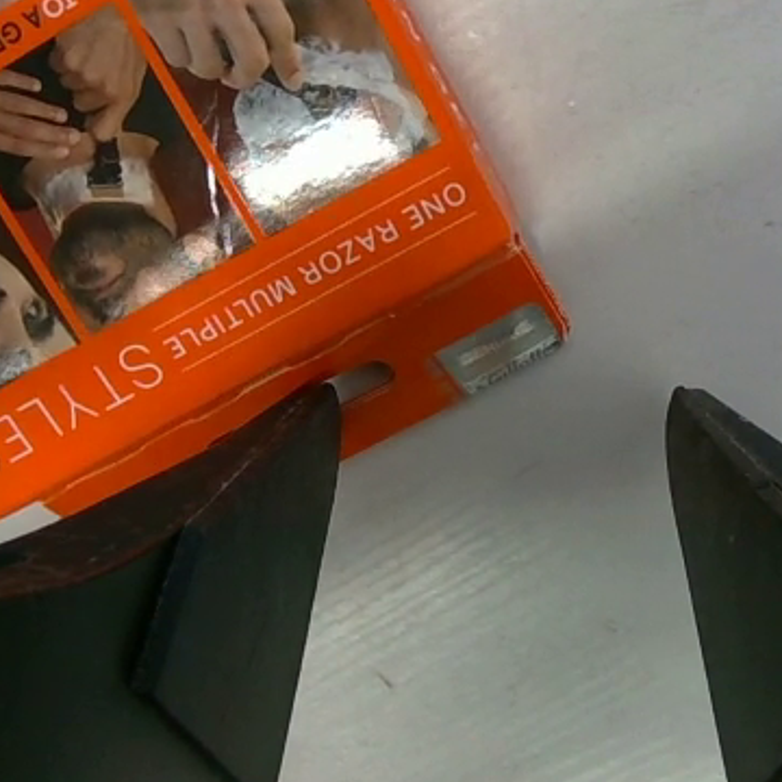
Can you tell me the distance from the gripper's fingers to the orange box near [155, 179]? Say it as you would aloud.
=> Six centimetres.
